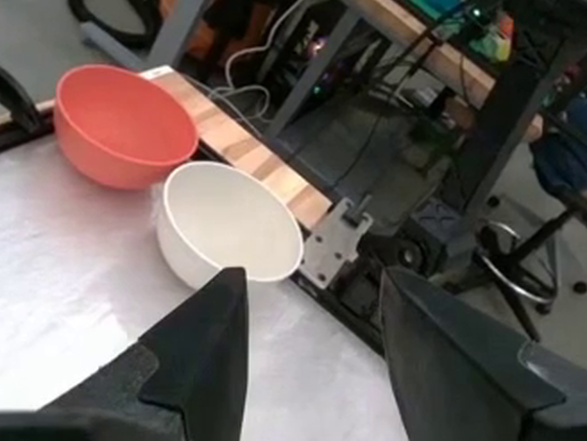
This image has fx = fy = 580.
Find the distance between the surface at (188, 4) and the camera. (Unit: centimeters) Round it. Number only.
206
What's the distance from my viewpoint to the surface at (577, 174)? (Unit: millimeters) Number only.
2247
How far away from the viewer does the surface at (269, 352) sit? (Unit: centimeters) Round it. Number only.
56
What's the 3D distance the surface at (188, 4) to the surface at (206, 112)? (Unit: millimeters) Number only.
1446
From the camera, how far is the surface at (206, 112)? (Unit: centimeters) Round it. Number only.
79
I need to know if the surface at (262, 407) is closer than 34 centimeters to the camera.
Nope.
